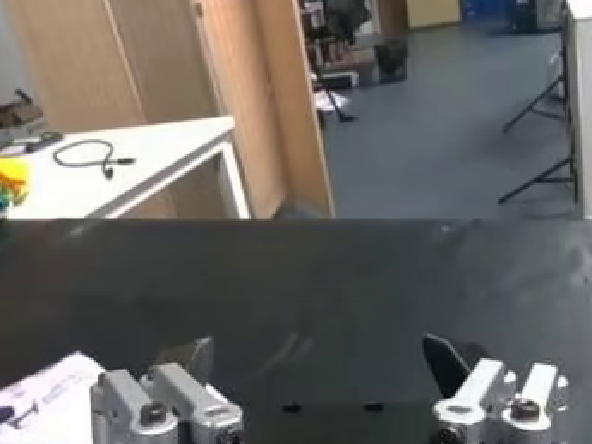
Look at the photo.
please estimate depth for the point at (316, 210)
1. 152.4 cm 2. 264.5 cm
2
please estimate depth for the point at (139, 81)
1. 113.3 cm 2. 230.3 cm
2
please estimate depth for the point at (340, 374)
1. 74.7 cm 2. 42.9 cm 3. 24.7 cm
2
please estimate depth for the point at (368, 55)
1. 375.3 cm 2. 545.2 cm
2
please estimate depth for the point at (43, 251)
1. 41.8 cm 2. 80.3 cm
2
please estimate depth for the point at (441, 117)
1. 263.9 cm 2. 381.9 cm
2
